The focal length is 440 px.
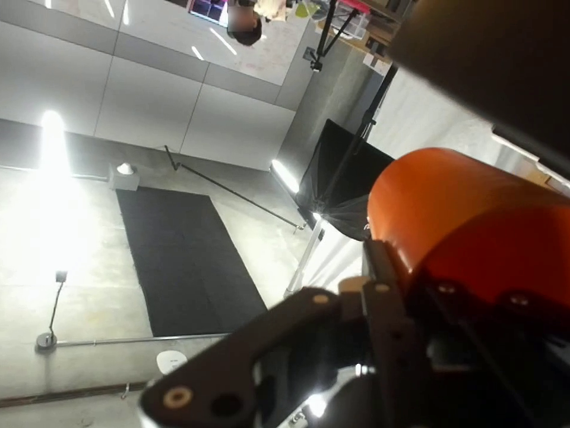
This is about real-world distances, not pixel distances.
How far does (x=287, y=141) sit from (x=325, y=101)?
1108 mm

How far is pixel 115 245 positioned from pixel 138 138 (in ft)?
6.35

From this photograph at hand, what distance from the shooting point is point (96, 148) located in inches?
194.40

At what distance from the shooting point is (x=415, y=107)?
6.121 ft

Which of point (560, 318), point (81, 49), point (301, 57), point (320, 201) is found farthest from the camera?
point (301, 57)

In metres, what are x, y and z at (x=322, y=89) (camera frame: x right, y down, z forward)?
(0.453, -1.484, 5.183)

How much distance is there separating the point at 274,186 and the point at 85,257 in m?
2.99

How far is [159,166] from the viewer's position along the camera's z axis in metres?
5.20

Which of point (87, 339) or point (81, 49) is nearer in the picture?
point (87, 339)

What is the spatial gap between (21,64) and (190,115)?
5.733 ft

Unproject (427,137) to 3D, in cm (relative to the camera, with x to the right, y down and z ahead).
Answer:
(64.6, -34.9, 194.7)

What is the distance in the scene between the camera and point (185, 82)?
5163 millimetres

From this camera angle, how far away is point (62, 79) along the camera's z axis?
15.369 feet

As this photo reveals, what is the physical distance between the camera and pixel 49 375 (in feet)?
8.91

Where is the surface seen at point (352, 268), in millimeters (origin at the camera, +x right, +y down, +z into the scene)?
(358, 289, 2271)

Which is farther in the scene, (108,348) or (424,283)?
(108,348)

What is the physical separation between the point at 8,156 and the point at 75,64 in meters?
1.17

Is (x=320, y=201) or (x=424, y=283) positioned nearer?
(x=424, y=283)

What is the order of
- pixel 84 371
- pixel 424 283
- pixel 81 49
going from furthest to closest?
pixel 81 49
pixel 84 371
pixel 424 283

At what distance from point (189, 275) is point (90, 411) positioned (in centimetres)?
145.8

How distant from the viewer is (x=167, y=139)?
548.6 cm

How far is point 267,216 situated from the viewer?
5422mm

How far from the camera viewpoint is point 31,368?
2707 mm
